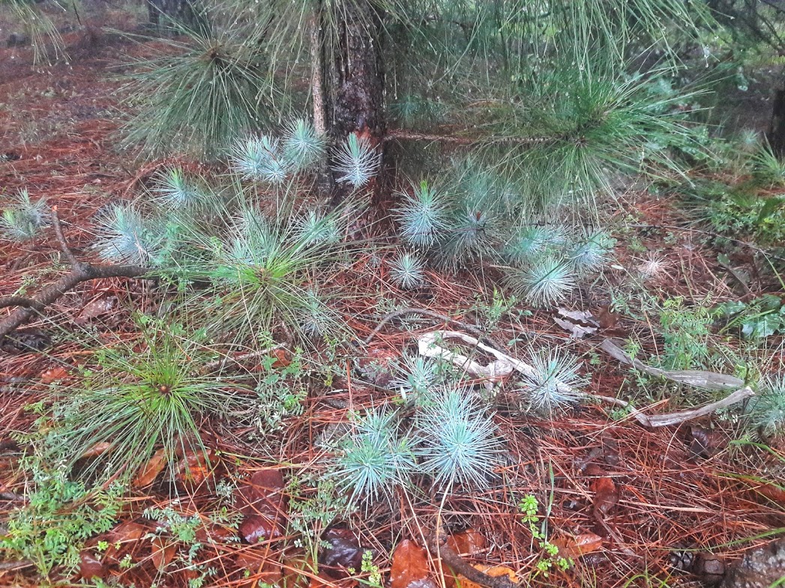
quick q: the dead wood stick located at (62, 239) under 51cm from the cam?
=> no
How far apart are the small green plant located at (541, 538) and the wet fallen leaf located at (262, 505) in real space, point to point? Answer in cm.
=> Estimated: 41.3cm.
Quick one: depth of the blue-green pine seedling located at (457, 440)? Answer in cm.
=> Looks like 80.1cm.
